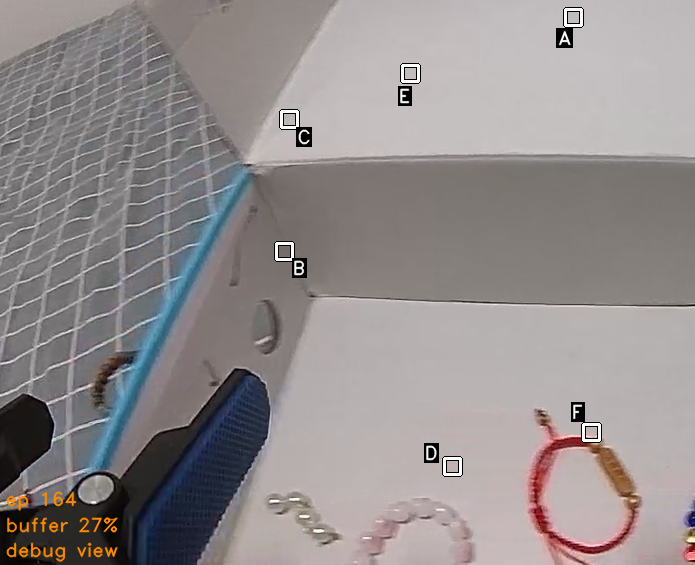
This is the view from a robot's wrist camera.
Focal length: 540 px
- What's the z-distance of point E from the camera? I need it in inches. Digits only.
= 12.3
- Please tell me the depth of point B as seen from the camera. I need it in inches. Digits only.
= 13.8
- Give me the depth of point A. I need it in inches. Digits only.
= 11.9
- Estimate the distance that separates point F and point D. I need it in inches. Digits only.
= 3.1
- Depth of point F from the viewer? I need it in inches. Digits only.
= 10.4
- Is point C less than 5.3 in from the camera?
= Nope
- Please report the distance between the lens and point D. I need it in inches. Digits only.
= 11.0
